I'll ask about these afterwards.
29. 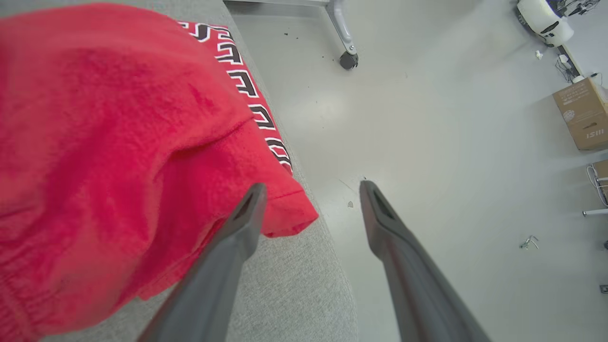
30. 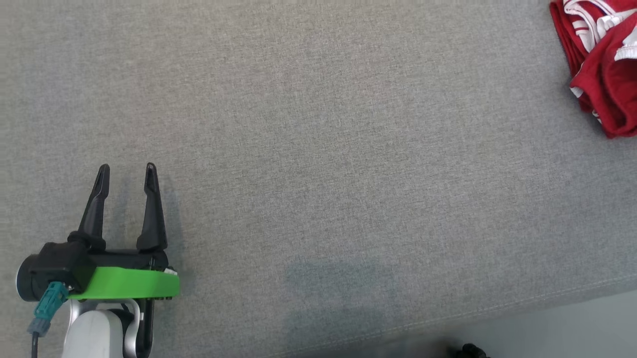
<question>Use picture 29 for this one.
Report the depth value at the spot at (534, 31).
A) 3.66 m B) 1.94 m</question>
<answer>B</answer>
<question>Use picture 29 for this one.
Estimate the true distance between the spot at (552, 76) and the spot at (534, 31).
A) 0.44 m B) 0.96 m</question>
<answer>A</answer>
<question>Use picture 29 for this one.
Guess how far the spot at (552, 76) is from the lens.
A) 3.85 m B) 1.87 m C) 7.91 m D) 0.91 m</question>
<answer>B</answer>
